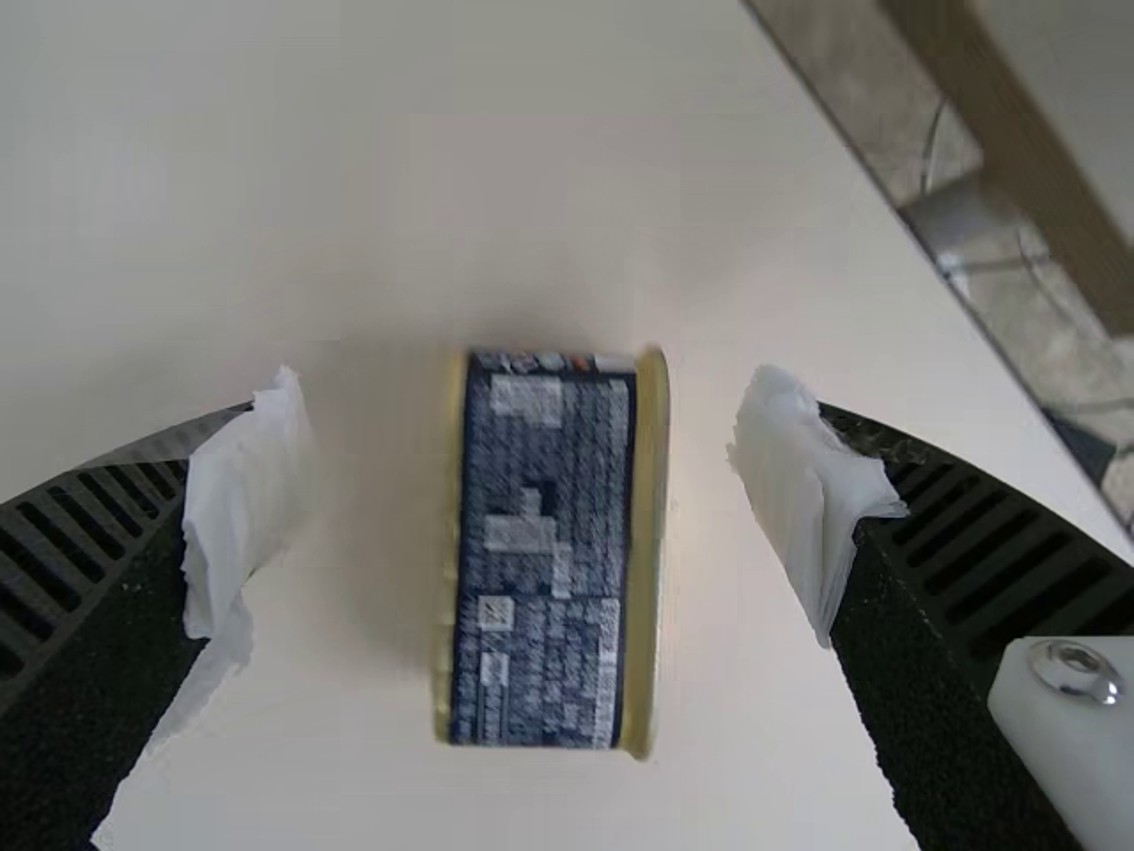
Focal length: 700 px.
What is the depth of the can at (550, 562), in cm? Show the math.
True size: about 8.4 cm
Endpoints: (541, 746), (561, 352)
Size in the image = sqrt((561 - 541)^2 + (746 - 352)^2) = 395 px
Distance from the camera = focal length * true size / size in the image = 700 * 8.4 / 395 = 14.9 cm
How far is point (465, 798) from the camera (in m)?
0.213
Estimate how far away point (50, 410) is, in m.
0.190
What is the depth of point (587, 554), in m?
0.147
